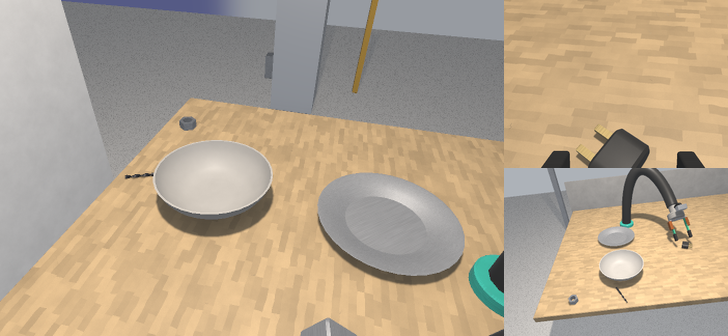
How far does the plug near 616,160 lie from the point of view of this shot in centimeters? Leave out the unit.
15.3
I want to know how far the spot at 534,26 is from the camera. (Unit: centimeters) Leave out the unit.
30.3
how far is the spot at 534,26 from the plug near 616,160 in real life
(Unit: centimeters) Leave out the unit.
23.2
Can you tell if the spot at 517,63 is closer to the camera than the spot at 575,94?
no
Identify the one closer to the camera: the spot at 535,114 or the spot at 611,158.
spot at 611,158
Determine the distance from the spot at 575,94 to the spot at 535,114. (Unit: centimeters) Leave out the unit.
4.2
What's the as-the-crow-flies distance from the spot at 611,158 to the spot at 547,67 in centimeters? Leave out the unit.
14.2
